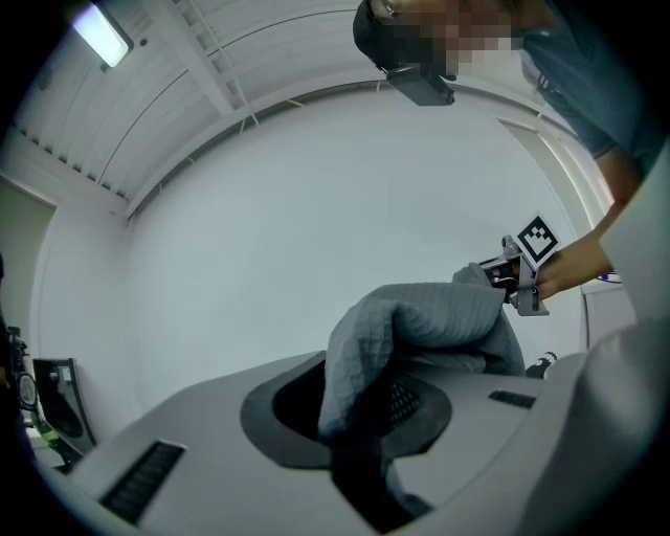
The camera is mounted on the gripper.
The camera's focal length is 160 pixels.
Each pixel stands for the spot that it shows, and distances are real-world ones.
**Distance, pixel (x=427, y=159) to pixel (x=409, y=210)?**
35.0 centimeters

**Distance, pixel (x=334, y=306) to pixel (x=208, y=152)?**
169.2 centimeters

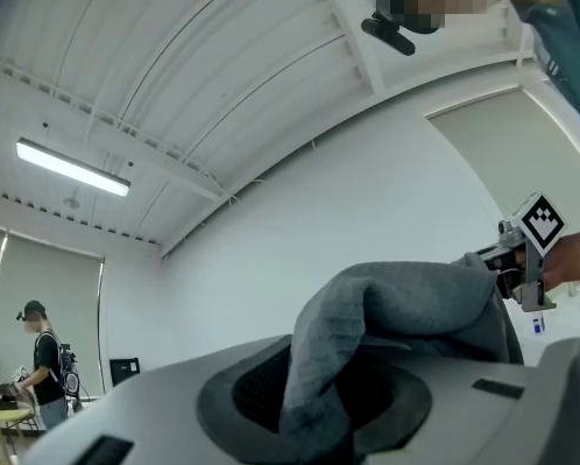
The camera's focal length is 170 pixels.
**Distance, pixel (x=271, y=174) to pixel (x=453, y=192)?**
159.0 centimeters

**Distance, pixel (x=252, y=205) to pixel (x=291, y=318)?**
119.6 centimeters

